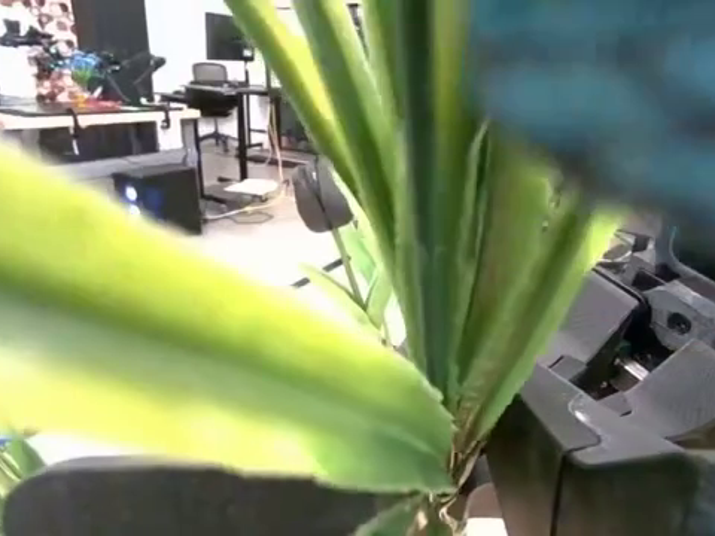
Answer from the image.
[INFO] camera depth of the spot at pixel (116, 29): 141.2 in.
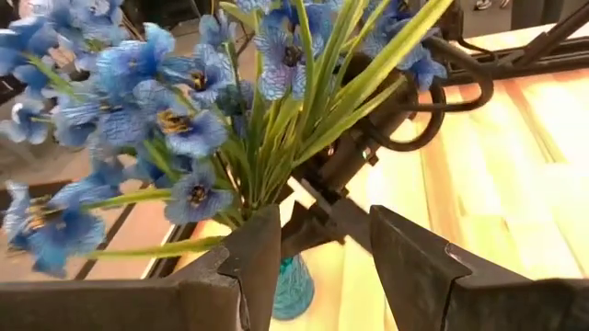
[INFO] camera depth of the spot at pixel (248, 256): 2.7 in.
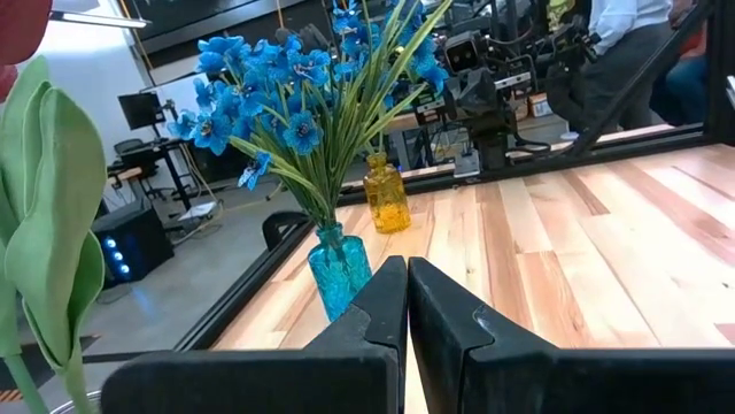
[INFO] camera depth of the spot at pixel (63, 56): 152.6 in.
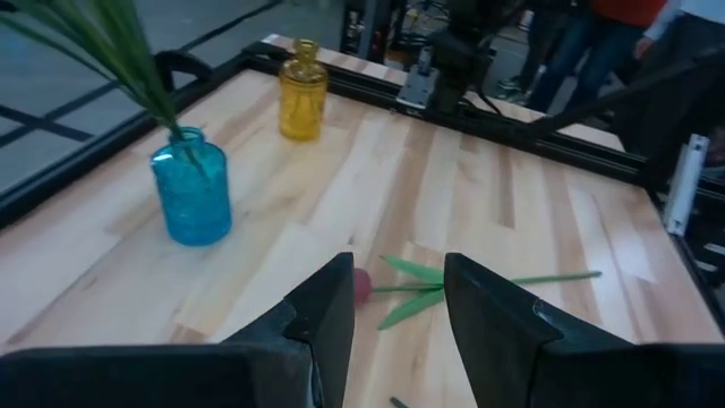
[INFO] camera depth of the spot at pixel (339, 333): 3.1 in.
